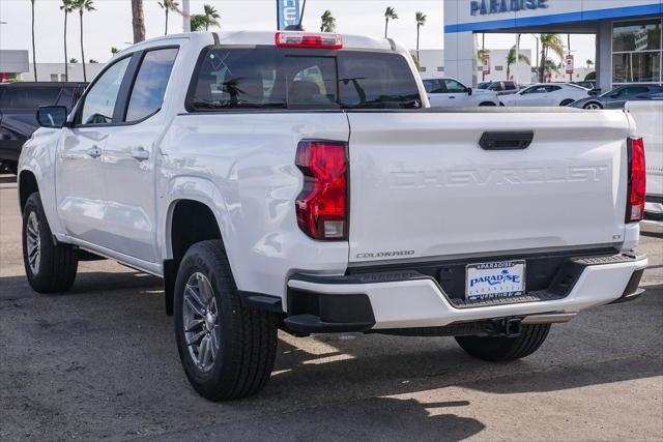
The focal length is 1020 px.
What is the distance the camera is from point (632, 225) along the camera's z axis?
18.1ft

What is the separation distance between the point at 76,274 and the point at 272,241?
14.7ft

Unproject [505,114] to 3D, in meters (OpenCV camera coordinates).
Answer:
(0.87, -0.54, 5.12)

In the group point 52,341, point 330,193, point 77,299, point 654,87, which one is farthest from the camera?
point 654,87

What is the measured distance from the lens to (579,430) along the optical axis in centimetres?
523

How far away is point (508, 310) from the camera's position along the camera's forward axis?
5094mm

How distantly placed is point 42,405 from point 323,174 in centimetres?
216

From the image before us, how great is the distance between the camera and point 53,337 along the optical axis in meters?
7.09

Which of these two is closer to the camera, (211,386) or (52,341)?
(211,386)

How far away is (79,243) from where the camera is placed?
7.68 metres

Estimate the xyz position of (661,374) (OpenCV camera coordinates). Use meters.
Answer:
(2.04, 0.95, 6.30)

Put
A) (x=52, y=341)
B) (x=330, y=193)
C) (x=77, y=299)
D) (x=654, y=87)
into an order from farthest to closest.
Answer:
1. (x=654, y=87)
2. (x=77, y=299)
3. (x=52, y=341)
4. (x=330, y=193)

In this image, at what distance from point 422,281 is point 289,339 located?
8.05ft

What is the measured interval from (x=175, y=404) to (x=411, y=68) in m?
3.06

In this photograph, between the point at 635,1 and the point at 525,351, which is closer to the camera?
the point at 525,351

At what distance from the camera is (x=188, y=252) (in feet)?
18.8

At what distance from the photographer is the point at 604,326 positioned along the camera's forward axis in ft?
24.8

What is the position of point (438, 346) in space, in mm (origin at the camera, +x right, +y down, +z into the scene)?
(737, 862, 6992)

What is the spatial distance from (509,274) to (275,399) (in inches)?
59.4

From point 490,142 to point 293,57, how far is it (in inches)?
82.6

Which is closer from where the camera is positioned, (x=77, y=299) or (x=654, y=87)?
(x=77, y=299)

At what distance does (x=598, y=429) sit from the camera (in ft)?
17.3

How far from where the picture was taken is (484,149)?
5.04 meters
